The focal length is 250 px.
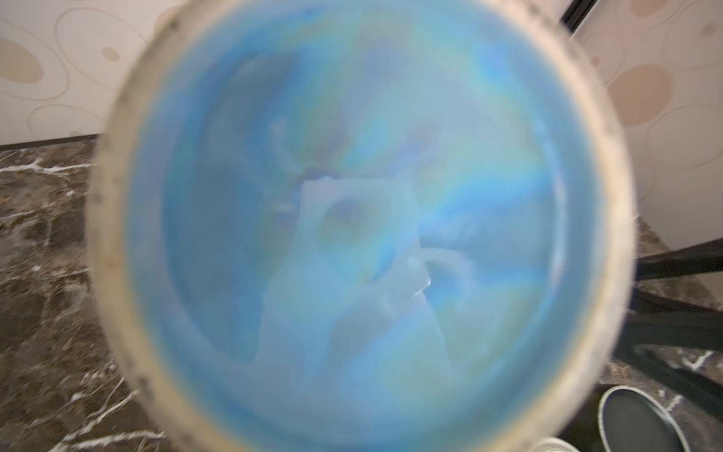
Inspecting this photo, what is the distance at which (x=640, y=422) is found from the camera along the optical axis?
0.730 feet

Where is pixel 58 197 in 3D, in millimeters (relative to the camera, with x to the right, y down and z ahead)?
(-420, -37, 353)

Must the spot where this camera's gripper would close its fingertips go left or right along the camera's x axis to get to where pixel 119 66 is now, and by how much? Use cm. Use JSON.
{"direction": "left", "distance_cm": 35.6}

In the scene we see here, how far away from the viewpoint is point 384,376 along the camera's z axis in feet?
0.51

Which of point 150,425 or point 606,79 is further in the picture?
point 606,79

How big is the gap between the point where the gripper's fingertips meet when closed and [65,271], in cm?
42.2

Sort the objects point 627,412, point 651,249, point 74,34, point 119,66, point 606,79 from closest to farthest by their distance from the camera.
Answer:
point 627,412 → point 74,34 → point 119,66 → point 651,249 → point 606,79

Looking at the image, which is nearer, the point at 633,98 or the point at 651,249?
the point at 651,249

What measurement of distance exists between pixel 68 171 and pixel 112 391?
1.026 feet

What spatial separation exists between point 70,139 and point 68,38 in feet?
0.48

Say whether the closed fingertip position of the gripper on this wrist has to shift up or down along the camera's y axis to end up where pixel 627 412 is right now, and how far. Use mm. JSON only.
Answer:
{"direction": "down", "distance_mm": 104}

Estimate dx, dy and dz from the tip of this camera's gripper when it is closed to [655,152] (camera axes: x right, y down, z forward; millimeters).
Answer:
(590, -187, 408)

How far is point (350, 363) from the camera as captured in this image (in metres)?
0.16

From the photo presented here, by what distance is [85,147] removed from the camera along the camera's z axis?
39.7 cm

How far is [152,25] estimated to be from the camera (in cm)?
35.7

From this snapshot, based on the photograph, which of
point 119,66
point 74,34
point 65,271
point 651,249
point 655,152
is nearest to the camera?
point 65,271

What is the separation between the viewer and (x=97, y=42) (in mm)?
350

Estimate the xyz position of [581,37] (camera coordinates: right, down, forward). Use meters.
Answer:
(0.506, -0.401, 0.574)

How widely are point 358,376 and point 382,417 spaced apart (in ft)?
0.06

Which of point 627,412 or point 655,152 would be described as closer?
point 627,412

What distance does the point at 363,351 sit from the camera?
15.9 centimetres

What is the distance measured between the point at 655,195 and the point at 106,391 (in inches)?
36.42

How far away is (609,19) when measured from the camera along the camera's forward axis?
20.75 inches

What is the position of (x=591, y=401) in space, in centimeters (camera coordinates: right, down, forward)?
(21.5, 15.2, 23.4)

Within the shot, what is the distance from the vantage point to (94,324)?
29.0 cm

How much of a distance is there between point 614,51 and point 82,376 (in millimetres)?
995

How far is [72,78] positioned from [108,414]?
0.43 m
